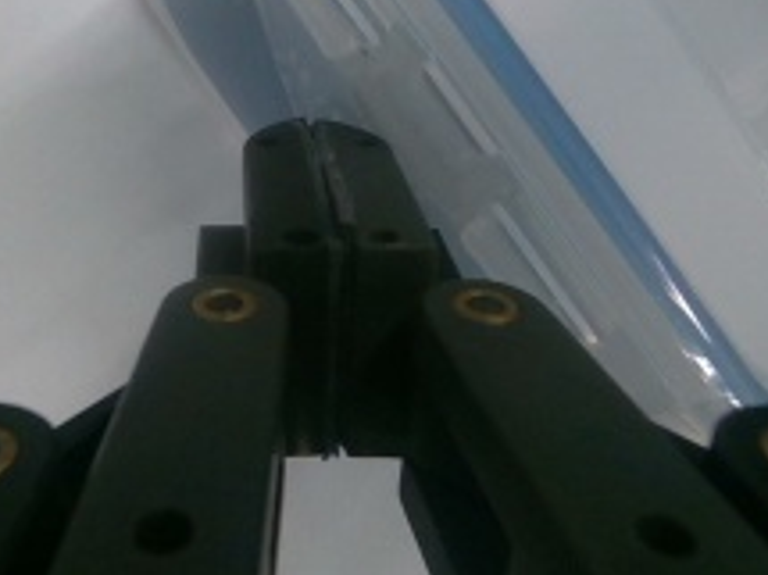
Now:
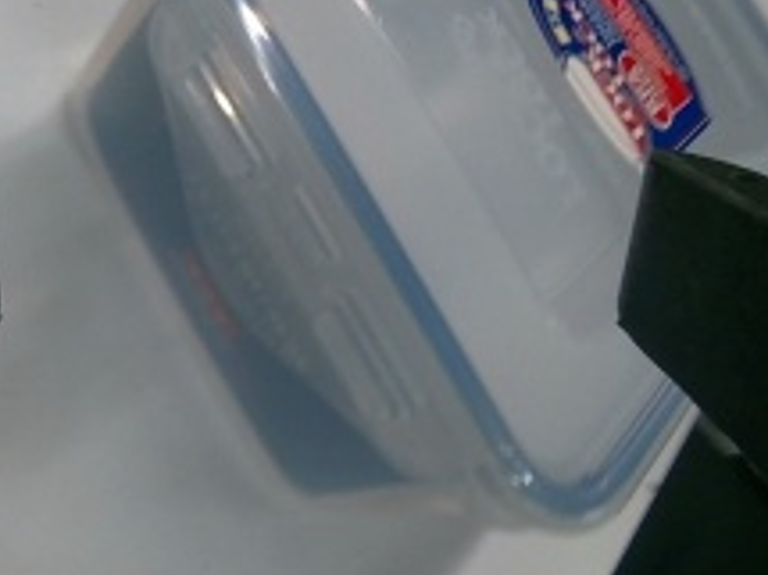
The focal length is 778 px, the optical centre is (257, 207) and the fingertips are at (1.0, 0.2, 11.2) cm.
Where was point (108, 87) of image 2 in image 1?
out of view
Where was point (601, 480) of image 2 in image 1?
out of view
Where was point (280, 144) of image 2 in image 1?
[394, 4]
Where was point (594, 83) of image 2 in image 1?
out of view
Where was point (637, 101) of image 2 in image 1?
out of view
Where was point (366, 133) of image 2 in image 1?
out of view
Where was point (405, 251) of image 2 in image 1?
[576, 127]
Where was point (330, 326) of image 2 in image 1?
[483, 237]
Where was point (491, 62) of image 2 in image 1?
out of view
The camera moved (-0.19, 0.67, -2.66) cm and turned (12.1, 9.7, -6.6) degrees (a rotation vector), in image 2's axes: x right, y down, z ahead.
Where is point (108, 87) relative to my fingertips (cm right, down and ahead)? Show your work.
In image 1: out of view, so can't triangulate
Depth ≈ 17.1 cm
Right of the camera = (x - centre x) · depth / focal length = (108 - 257) · 17.1 / 778 = -3.3 cm
Down from the camera = (y - centre y) · depth / focal length = (87 - 207) · 17.1 / 778 = -2.6 cm
Offset = (right, down, depth) - fingertips = (-3.3, -2.6, 17.1) - (1.0, 0.2, 11.2) = (-4.3, -2.8, 5.9) cm
Would closing now pinch that exact spot? no
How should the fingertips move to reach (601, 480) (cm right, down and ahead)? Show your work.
In image 1: out of view, so can't triangulate
Depth ≈ 12.2 cm
Right of the camera = (x - centre x) · depth / focal length = (601 - 257) · 12.2 / 778 = 5.4 cm
Down from the camera = (y - centre y) · depth / focal length = (480 - 207) · 12.2 / 778 = 4.3 cm
Offset = (right, down, depth) - fingertips = (5.4, 4.3, 12.2) - (1.0, 0.2, 11.2) = (4.4, 4.1, 1.0) cm
Would closing now pinch that exact spot? no
